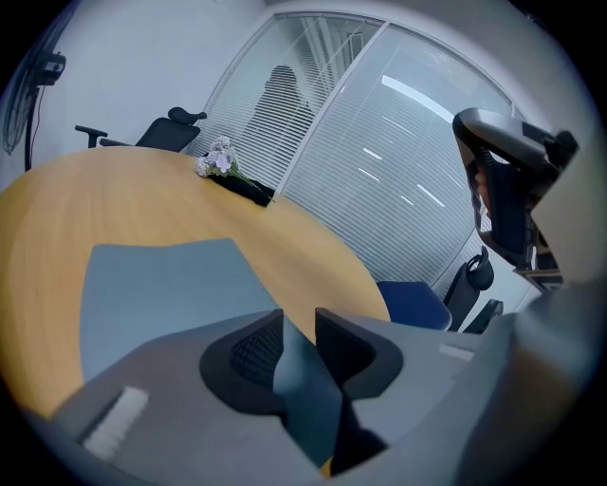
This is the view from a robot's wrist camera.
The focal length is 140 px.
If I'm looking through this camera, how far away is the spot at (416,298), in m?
0.461
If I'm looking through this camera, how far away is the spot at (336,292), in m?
0.244
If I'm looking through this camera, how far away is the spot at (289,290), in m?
0.189
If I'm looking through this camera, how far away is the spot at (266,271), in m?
0.196
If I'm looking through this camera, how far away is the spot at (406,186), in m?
0.621
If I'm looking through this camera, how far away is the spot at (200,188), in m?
0.316
